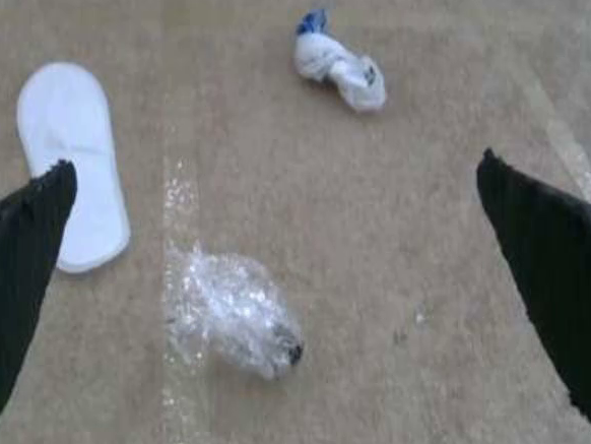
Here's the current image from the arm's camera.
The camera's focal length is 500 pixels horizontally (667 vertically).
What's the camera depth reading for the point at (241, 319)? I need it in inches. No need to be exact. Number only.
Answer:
17
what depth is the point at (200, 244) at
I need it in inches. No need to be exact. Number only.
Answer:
21
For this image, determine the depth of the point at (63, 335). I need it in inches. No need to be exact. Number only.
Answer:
18
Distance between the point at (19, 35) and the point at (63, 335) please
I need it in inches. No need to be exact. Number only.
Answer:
16
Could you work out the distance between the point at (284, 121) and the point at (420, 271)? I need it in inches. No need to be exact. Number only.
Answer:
9
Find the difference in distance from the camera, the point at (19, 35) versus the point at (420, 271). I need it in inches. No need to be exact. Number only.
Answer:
4
